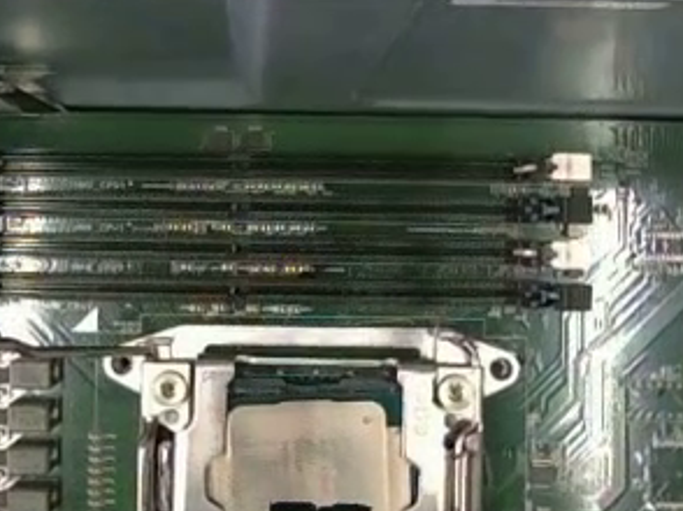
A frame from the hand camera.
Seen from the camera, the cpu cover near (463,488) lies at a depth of 9.0 inches.
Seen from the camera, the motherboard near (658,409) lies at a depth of 9.5 inches.
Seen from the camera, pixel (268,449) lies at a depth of 8.8 inches.
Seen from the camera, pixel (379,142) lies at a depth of 9.1 inches.
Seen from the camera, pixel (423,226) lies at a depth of 9.1 inches.
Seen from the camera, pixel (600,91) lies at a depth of 7.9 inches.
